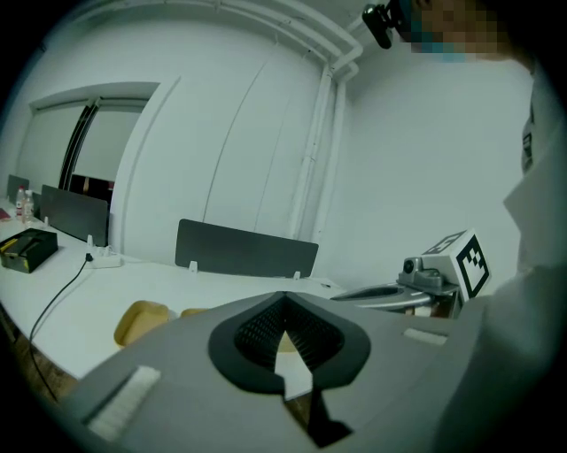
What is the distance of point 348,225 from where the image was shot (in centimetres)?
90.3

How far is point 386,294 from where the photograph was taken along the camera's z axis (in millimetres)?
131

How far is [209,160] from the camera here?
643 mm

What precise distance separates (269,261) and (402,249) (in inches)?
29.39

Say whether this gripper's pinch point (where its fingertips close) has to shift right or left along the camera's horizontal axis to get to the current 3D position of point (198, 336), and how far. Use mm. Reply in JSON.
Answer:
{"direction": "left", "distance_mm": 43}

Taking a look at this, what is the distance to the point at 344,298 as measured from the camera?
14.1 centimetres

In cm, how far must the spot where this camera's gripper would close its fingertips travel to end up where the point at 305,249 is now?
72.7

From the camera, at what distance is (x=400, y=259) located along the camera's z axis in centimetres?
57.8

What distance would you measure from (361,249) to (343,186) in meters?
0.51

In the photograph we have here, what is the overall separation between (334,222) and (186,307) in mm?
984

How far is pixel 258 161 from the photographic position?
76.3 centimetres

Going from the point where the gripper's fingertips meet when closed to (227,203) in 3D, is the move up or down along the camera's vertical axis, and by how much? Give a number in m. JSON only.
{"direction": "up", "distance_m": 0.185}

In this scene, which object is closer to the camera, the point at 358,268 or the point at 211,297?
the point at 211,297

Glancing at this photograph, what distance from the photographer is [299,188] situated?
81.2 cm

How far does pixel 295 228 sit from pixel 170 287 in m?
0.69

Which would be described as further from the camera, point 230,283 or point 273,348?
point 230,283

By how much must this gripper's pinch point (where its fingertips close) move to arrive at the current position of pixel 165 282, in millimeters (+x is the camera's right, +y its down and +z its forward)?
(-480, 175, 302)

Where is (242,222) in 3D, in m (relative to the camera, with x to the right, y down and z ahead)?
(-0.238, -0.022, 0.770)

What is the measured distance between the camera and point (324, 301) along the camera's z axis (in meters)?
0.09

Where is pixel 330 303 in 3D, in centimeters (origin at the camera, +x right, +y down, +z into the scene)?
(3.2, 5.2, 8.0)

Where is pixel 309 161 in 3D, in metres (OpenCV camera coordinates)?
(0.175, -0.422, 0.808)

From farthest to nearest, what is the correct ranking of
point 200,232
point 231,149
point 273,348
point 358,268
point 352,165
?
point 352,165, point 358,268, point 231,149, point 200,232, point 273,348

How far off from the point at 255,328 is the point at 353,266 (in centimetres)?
91.7

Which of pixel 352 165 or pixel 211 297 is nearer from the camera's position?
pixel 211 297

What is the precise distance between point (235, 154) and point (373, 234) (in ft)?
3.17

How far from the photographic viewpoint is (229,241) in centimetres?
63.3

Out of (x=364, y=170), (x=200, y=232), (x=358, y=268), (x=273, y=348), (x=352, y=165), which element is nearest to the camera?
(x=273, y=348)
